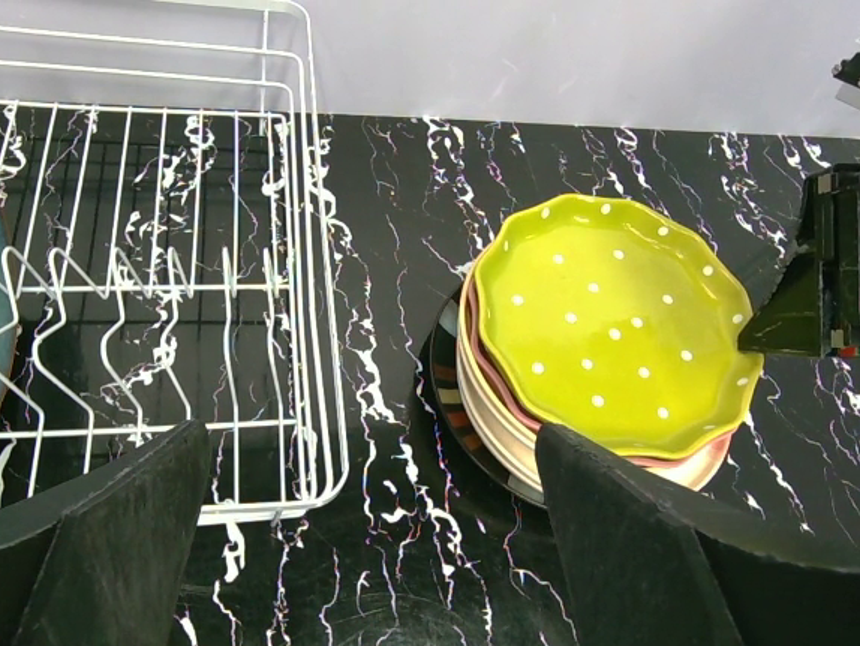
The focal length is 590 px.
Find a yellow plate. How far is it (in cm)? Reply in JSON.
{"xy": [613, 315], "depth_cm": 39.3}
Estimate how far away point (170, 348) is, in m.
0.43
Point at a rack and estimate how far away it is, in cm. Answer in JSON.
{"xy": [167, 284], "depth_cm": 45.3}
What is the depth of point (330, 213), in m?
0.52
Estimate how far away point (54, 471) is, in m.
0.37
